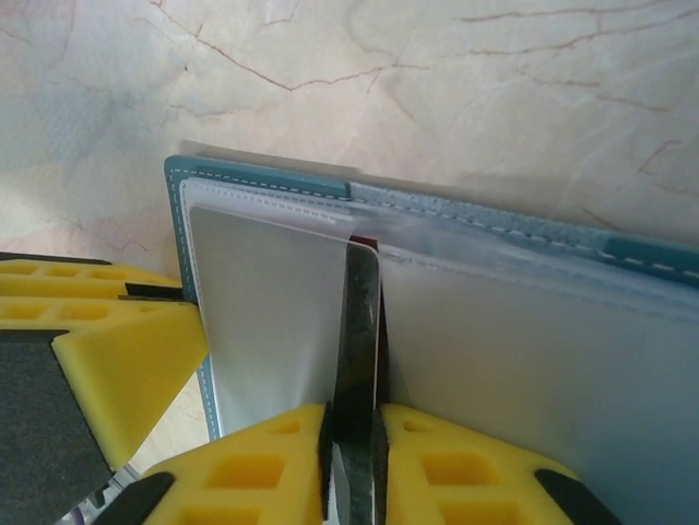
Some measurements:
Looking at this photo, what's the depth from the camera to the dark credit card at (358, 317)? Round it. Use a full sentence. From the viewpoint of this photo, the dark credit card at (358, 317) is 8 centimetres away.
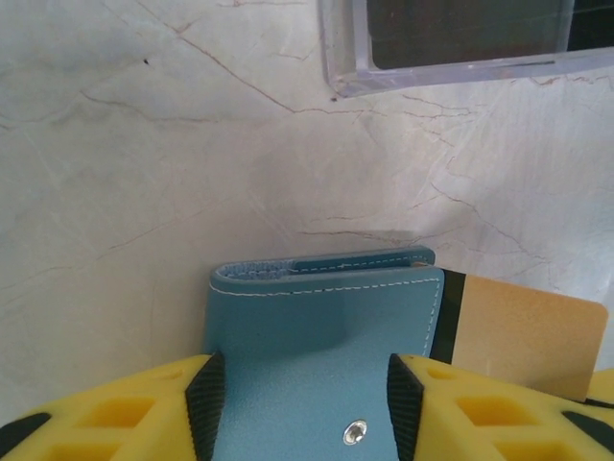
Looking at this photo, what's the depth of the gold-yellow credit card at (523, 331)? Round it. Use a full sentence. From the viewpoint of this photo, the gold-yellow credit card at (523, 331) is 11 centimetres away.
